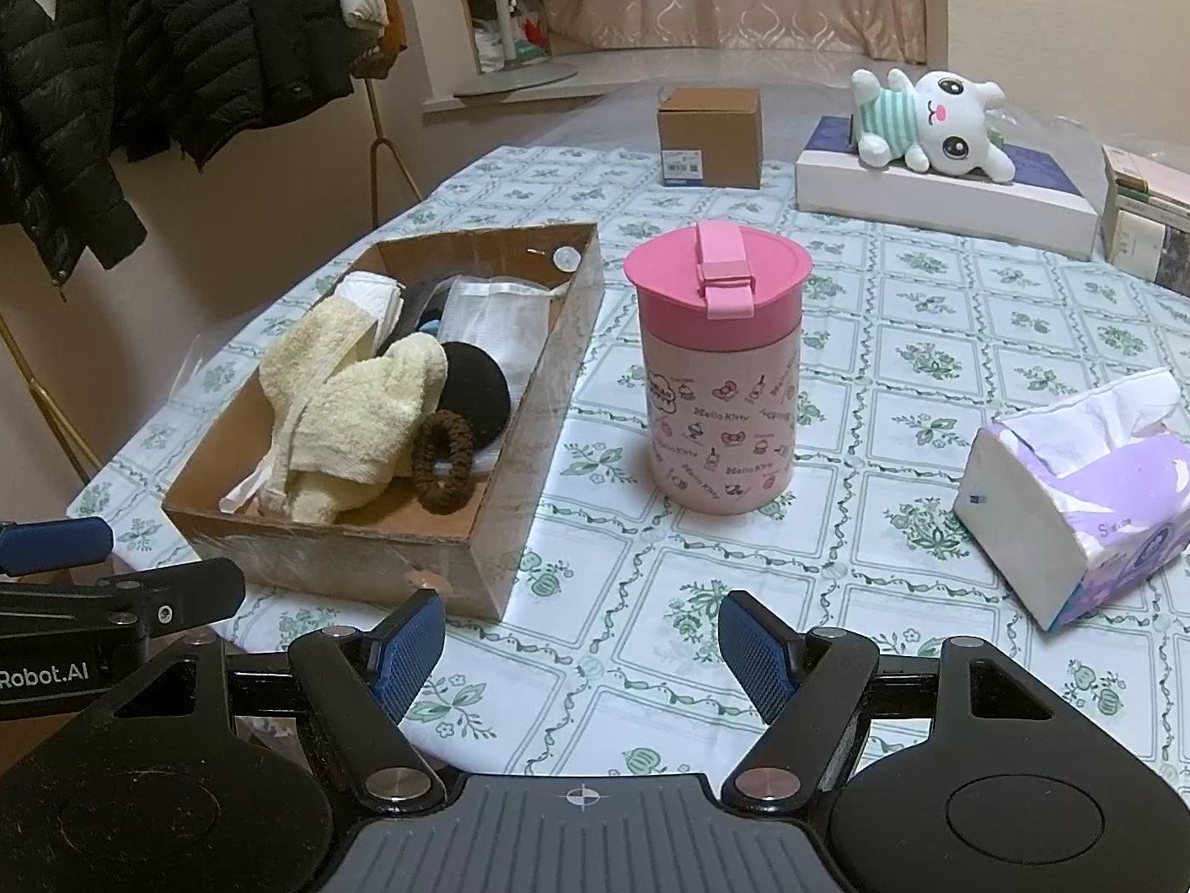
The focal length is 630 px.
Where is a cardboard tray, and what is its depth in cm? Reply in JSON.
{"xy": [383, 551], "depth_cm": 28.6}
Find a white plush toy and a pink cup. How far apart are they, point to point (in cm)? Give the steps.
White plush toy: at (931, 121), depth ≈ 52.7 cm
Pink cup: at (720, 287), depth ≈ 26.0 cm
Difference across the image ≈ 41.9 cm
Depth difference = 52.7 − 26.0 = 26.7 cm
Total distance = √(difference across the image² + depth difference²) = √(41.9² + 26.7²) = 49.7 cm
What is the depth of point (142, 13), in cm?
72.7
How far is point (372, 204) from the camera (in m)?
1.780
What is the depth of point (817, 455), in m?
0.369
